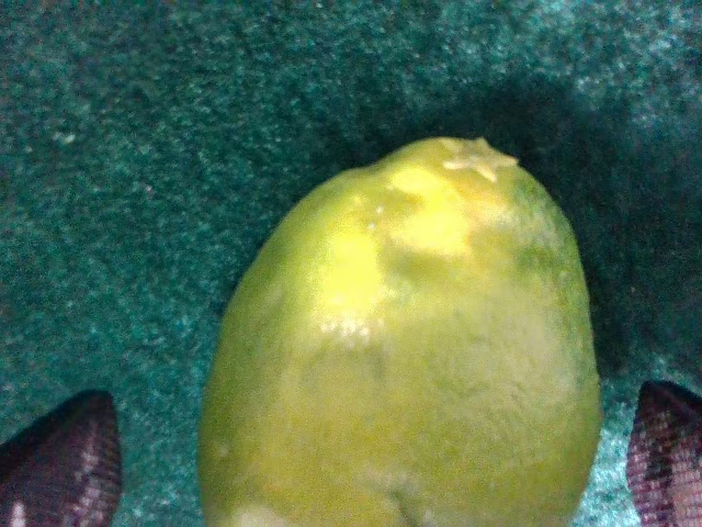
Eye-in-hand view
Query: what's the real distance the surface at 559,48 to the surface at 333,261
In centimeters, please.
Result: 6.1 centimeters
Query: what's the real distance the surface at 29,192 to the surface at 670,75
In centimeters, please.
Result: 12.7 centimeters
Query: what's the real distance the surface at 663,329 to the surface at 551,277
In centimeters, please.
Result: 6.2 centimeters
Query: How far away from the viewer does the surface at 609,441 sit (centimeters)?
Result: 15.4 centimeters
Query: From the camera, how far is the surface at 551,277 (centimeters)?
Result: 9.2 centimeters
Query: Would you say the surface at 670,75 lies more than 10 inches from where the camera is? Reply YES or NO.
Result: NO
